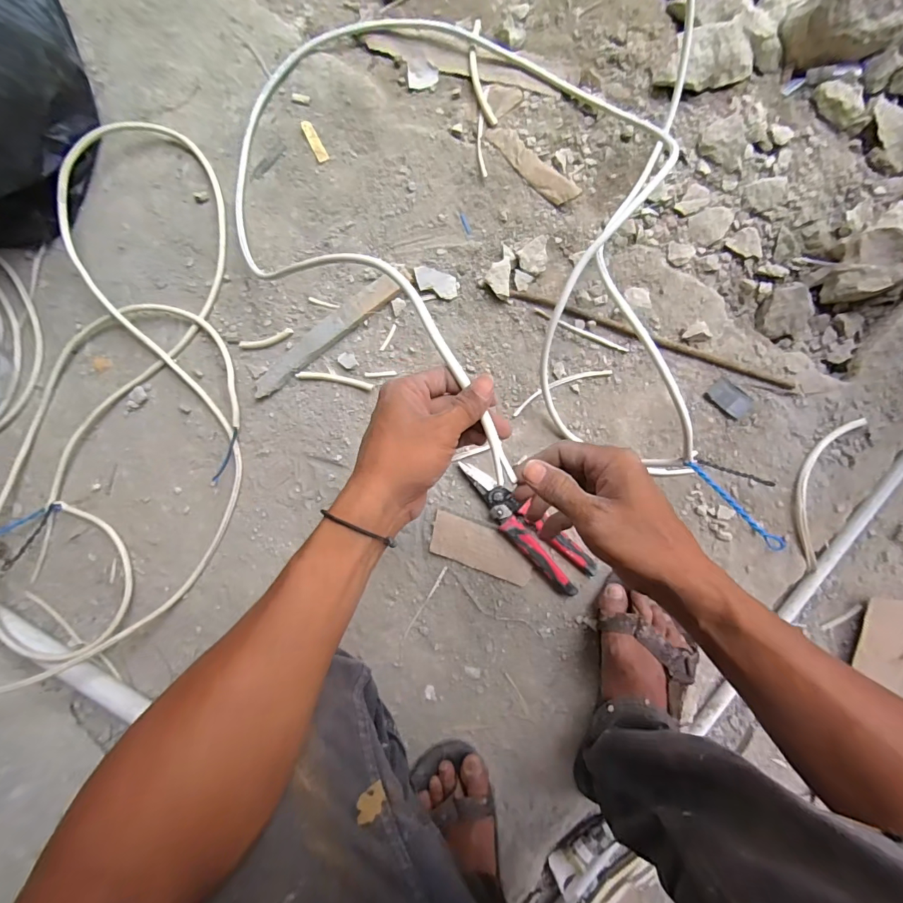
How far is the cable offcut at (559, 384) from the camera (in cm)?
54.6
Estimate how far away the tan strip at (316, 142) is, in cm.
58.3
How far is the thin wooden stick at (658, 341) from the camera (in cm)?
52.8
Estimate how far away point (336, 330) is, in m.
0.571
